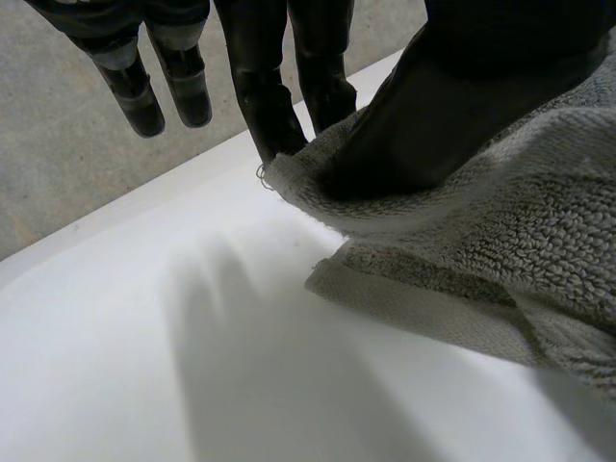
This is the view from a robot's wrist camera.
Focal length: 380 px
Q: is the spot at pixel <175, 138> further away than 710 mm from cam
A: no
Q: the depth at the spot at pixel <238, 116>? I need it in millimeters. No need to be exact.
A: 566 mm
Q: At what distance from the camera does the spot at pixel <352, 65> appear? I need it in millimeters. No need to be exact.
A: 618 mm
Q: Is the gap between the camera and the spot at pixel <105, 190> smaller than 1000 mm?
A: yes
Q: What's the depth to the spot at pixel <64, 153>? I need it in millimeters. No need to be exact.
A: 488 mm
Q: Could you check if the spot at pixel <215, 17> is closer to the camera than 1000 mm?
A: yes
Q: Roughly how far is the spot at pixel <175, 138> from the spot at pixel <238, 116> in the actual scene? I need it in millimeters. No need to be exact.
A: 97 mm
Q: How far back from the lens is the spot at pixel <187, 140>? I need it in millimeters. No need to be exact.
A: 547 mm
